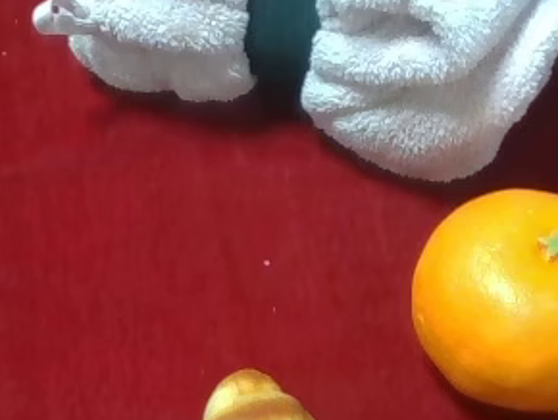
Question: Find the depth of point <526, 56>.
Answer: 0.419 m

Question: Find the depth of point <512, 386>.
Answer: 0.379 m

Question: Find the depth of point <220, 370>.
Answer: 0.411 m

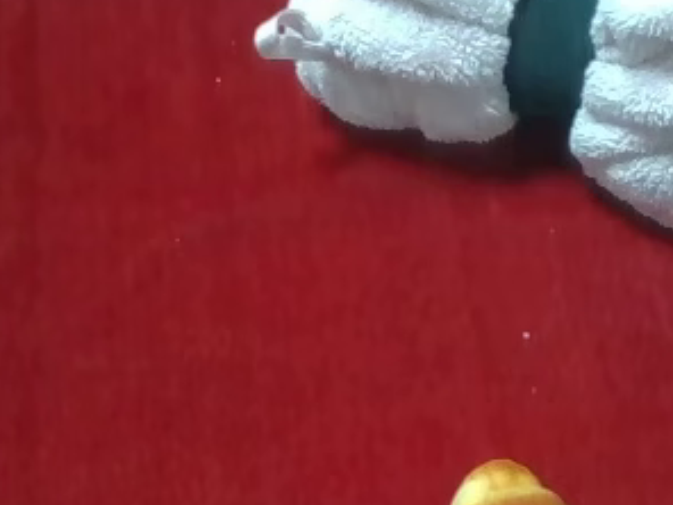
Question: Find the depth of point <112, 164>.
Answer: 0.480 m

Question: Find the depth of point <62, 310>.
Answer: 0.444 m

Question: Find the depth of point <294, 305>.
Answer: 0.443 m

